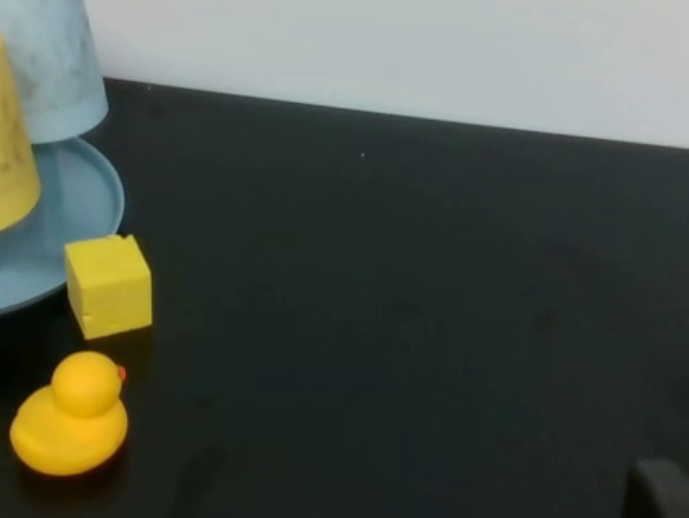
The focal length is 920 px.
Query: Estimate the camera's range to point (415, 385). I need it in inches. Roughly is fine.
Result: 15 inches
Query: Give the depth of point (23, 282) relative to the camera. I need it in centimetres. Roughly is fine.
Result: 39 centimetres
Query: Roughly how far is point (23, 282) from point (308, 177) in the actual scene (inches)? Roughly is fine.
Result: 6 inches
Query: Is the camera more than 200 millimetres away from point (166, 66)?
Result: Yes
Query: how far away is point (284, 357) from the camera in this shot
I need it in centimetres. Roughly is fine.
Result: 39 centimetres
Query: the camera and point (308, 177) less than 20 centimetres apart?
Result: No
